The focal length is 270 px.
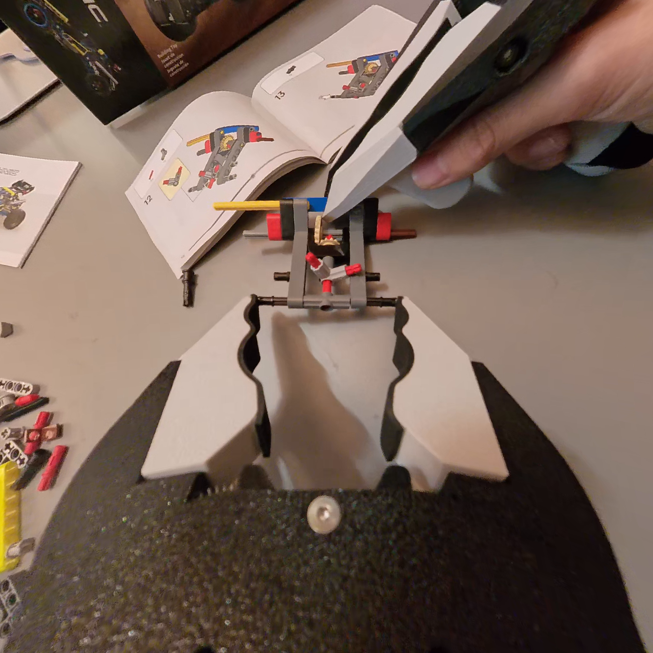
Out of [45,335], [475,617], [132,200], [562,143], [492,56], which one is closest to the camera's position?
[475,617]

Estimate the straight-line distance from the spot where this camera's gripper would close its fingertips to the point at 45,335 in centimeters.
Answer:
20.2

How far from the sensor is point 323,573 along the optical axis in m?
0.04

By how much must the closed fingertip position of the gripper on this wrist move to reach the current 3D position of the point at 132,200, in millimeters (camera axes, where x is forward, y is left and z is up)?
(64, 153, 85)

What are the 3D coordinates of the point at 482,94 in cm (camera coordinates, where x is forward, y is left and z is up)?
(9.6, -5.5, 8.2)

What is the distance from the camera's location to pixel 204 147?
7.54 inches

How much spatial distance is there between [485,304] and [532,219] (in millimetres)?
59

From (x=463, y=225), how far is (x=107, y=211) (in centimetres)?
26.4

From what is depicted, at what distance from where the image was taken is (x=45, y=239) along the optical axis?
22.1 centimetres

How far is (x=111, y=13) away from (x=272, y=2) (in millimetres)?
130

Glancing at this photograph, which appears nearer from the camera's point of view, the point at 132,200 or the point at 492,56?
the point at 492,56

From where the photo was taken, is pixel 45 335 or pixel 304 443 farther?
pixel 45 335

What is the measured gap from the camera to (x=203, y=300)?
178 mm

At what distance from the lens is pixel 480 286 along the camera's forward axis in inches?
5.89

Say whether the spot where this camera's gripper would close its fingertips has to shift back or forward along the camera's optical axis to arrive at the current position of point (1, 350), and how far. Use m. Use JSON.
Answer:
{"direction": "forward", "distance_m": 0.042}

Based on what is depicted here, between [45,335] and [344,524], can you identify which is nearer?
[344,524]

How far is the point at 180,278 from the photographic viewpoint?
186 millimetres

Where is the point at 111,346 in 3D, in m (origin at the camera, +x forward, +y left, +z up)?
(0.180, 0.141, -0.013)

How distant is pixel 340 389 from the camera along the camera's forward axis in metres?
0.15

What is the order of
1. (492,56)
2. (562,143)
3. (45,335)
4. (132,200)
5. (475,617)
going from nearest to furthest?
(475,617) → (492,56) → (562,143) → (45,335) → (132,200)

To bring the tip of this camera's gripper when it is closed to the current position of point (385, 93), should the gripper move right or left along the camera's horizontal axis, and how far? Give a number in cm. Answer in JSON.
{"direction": "right", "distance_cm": 2.9}

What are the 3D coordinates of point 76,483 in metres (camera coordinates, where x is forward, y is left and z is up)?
(0.058, 0.053, -0.033)

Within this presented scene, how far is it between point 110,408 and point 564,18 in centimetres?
25.8

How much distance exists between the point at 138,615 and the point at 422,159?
163 mm

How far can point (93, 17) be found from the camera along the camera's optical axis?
0.20 m

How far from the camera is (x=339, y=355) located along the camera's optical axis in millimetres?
152

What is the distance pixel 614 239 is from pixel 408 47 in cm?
14.4
